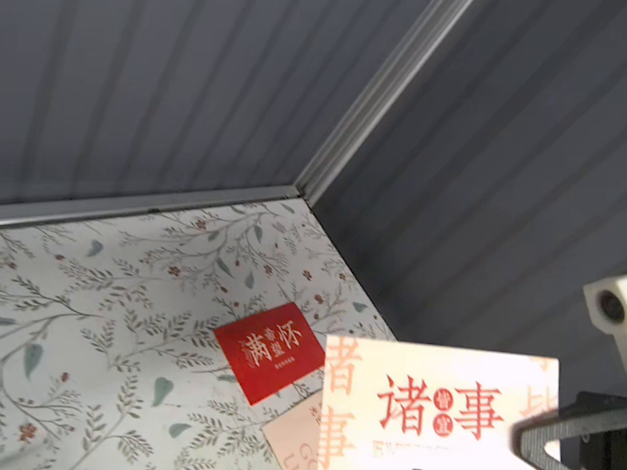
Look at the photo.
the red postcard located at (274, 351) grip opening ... 91mm
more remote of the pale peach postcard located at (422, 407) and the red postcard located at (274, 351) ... the red postcard
